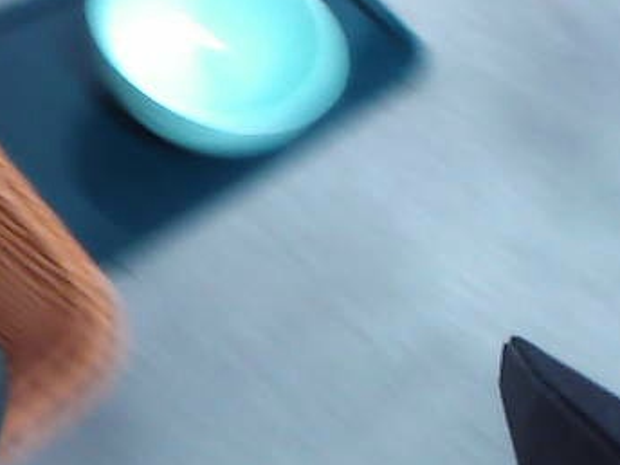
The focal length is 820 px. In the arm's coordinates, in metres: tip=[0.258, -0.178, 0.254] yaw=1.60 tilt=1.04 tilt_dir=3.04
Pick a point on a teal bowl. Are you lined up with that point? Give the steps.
Teal bowl: pixel (220, 51)
Where the gripper would land if it went straight down: below the picture
Error right in the picture ≈ 0.021 m
Error up in the picture ≈ 0.282 m
Picture right, in the arm's axes = (cos(yaw), sin(yaw)) = (cos(1.60), sin(1.60)) = (-0.029, 1.000)
Picture up, in the arm's axes = (-sin(yaw), cos(yaw)) = (-1.000, -0.029)
Move = error right × picture right + error up × picture up = 0.021 × (-0.029, 1.000) + 0.282 × (-1.000, -0.029) = (-0.283, 0.013) m
Target = tip + move = (0.258, -0.178) + (-0.283, 0.013) = (-0.025, -0.165) m
Length of the move = √((-0.283)² + 0.013²) = 0.283 m
Lined up (within 0.02 m)? 0.283 ≥ 0.02, so no
